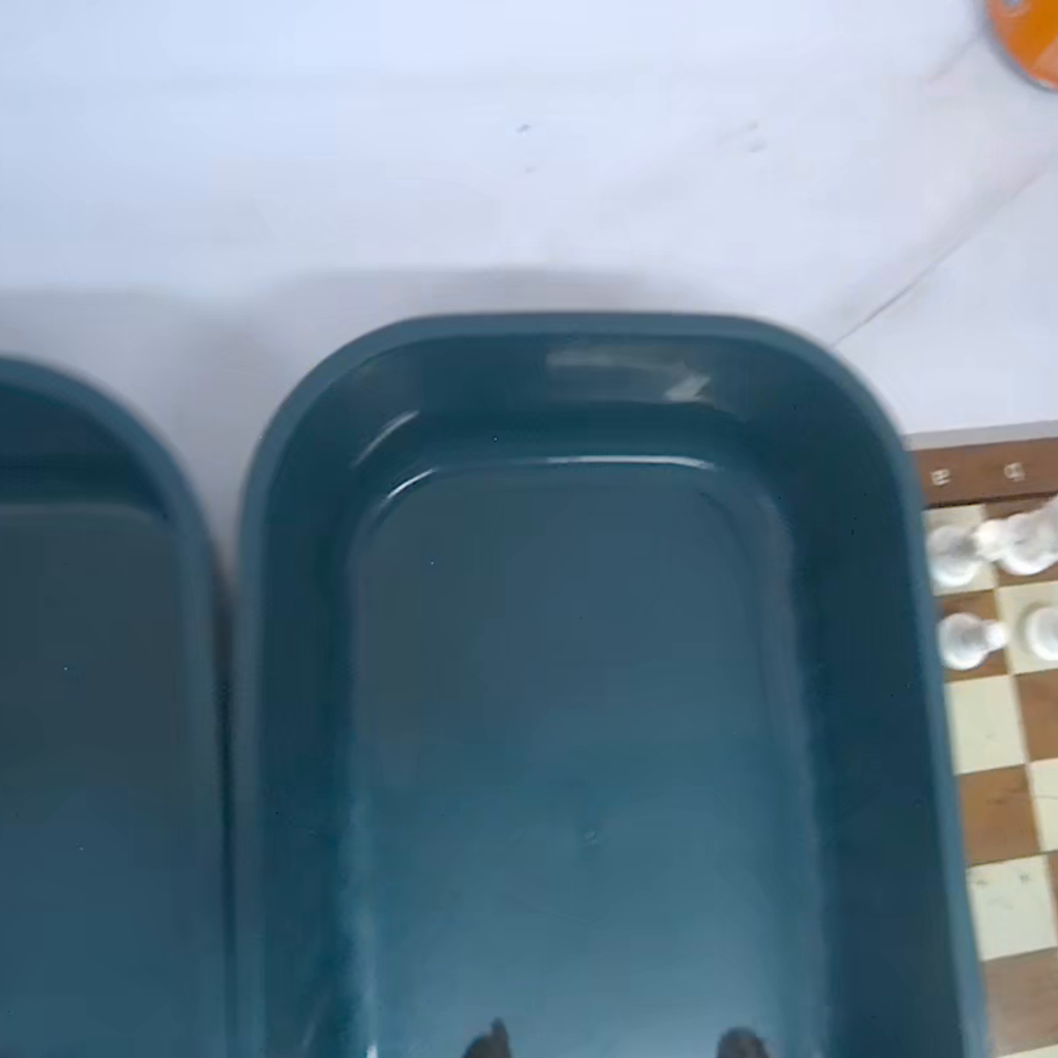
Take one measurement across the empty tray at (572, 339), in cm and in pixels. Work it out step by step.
Actual size ~ 16.3 cm
Opposite edges: (237, 853), (961, 853)
Apparent size = 961 - 237 = 724 px
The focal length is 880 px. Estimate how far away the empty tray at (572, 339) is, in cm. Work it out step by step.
Distance from the camera = focal length * actual size / apparent size = 880 * 16.3 / 724 = 19.8 cm
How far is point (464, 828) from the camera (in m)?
0.254
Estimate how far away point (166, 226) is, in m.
0.270
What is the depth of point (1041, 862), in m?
0.265
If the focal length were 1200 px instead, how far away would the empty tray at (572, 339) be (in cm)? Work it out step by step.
Distance from the camera = focal length * actual size / apparent size = 1200 * 16.3 / 724 = 27.0 cm
